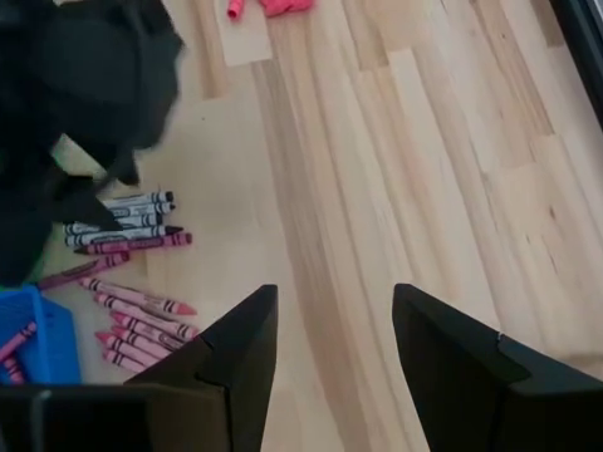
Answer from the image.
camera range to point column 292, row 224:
12.6 inches
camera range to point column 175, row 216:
12.7 inches
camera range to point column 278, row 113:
13.4 inches
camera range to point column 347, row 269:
12.3 inches
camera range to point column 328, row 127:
13.3 inches
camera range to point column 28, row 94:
7.0 inches
